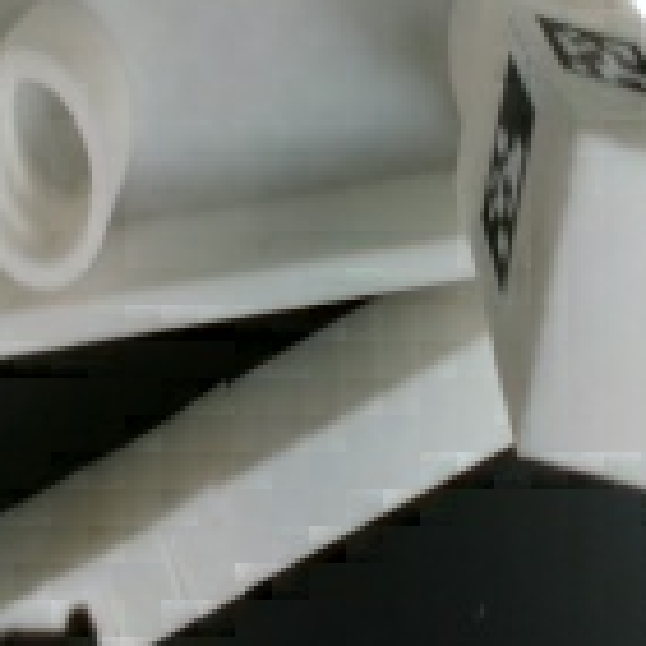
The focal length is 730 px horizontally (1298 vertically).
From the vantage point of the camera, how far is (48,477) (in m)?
0.224

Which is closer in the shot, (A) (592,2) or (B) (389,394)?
(A) (592,2)

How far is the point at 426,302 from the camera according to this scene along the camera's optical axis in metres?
0.191

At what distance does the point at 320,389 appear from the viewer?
0.644ft

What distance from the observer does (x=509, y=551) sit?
0.769 feet

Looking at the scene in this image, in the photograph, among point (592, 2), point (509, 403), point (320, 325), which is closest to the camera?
point (509, 403)

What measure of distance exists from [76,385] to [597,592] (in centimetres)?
16.9

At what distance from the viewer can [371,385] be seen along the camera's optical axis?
19.0 centimetres

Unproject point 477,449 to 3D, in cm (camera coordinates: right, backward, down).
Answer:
(4.1, -19.0, 1.9)

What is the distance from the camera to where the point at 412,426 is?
0.188m

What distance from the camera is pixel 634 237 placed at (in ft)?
0.334

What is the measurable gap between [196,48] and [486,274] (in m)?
0.088

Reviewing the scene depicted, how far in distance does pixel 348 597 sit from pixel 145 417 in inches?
2.87

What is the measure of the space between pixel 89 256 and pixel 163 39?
0.123 ft

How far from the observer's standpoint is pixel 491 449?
190mm

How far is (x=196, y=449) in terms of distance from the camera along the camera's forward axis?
206mm

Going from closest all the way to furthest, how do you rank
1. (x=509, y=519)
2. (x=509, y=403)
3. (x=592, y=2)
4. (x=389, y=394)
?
(x=509, y=403)
(x=592, y=2)
(x=389, y=394)
(x=509, y=519)

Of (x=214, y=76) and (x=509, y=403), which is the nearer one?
(x=509, y=403)

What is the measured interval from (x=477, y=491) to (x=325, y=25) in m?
0.097

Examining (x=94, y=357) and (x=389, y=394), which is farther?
(x=94, y=357)

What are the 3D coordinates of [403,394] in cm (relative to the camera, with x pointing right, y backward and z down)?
(2.1, -18.6, 1.0)

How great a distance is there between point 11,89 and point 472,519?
0.149 meters

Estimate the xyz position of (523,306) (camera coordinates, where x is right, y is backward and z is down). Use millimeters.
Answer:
(32, -115, -1)
